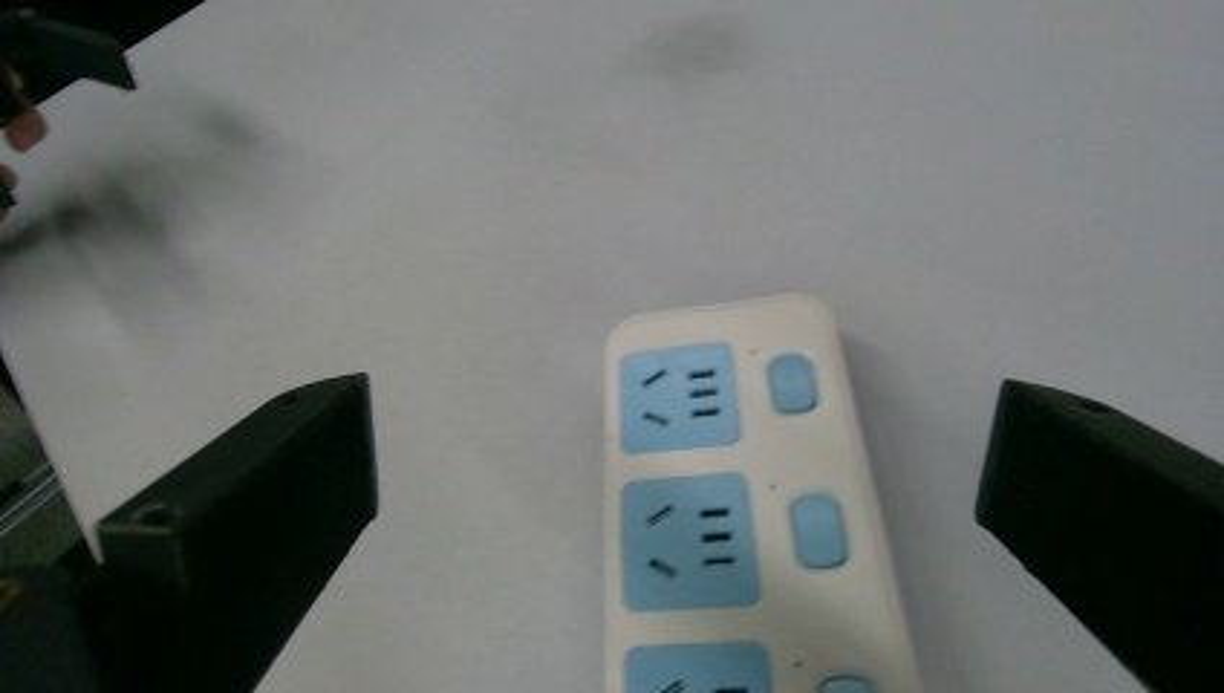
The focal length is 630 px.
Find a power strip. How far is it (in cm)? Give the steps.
Pixel: (754, 599)
Opposite edges: (604, 498), (872, 493)
Size in pixels = sqrt((872 - 604)^2 + (498 - 493)^2) = 268 px
True size: about 6.9 cm
Depth = focal length * true size / size in pixels = 630 * 6.9 / 268 = 16.2 cm
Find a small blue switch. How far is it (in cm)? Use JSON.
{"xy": [792, 376], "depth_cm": 17.8}
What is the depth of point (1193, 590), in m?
0.063
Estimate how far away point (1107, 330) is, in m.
0.193
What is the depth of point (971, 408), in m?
0.191
